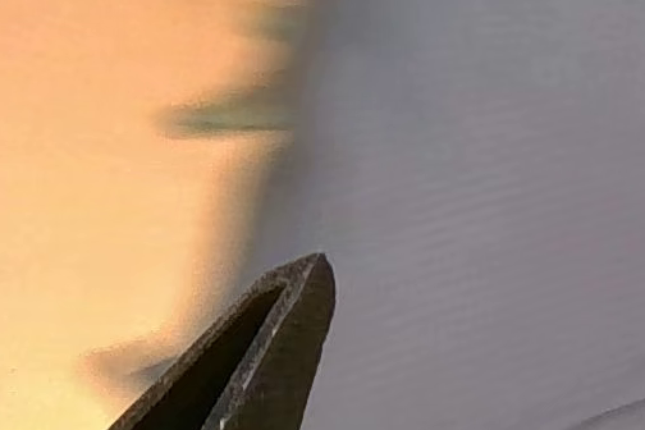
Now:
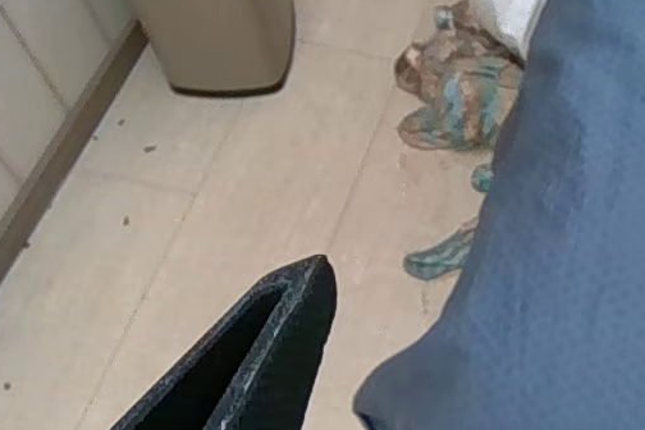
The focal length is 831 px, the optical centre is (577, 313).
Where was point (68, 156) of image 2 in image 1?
out of view
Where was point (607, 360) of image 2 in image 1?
[364, 410]
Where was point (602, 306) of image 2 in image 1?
[359, 358]
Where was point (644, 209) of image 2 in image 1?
[404, 255]
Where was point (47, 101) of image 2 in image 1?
out of view
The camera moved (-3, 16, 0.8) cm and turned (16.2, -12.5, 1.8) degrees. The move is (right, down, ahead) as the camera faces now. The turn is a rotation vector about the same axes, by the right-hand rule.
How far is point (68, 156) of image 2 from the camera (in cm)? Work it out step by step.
Same point in image 1: out of view, so can't triangulate
Estimated depth ≈ 131.7 cm
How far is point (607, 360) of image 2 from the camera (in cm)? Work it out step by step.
Same point in image 1: (364, 410)
Lens distortion: small
With the camera's turn undone = (364, 410) rotated by (-16.2, 12.5, -1.8) degrees = (549, 661)
Parallax in y = 661 - 360 = 301 px
Pixels from centre = 661 - 313 = 348 px
Depth = (focal length × move down - pixels from centre × move ahead) / parallax = (831 × 16 - 348 × 0.8) / 301 = (13296 - 278.4) / 301 = 13017.6 / 301 = 43.2 cm
